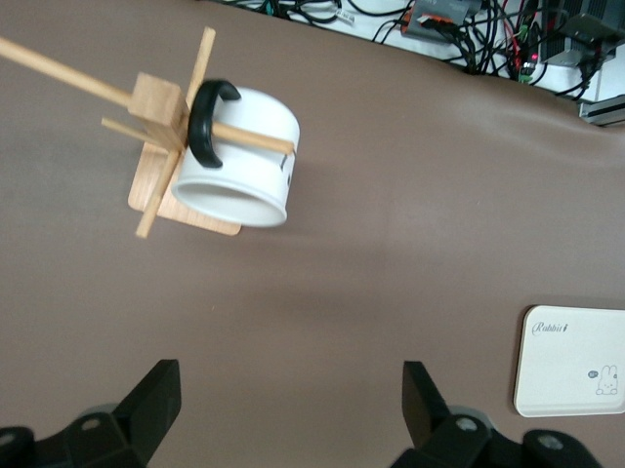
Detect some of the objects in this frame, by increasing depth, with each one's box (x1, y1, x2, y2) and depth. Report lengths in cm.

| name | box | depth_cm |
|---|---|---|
| wooden mug rack | [0, 27, 294, 238] | 22.6 |
| white mug | [172, 80, 300, 227] | 27.1 |
| gray electronic device | [541, 0, 625, 66] | 62.4 |
| white rectangular tray | [515, 305, 625, 417] | 76.0 |

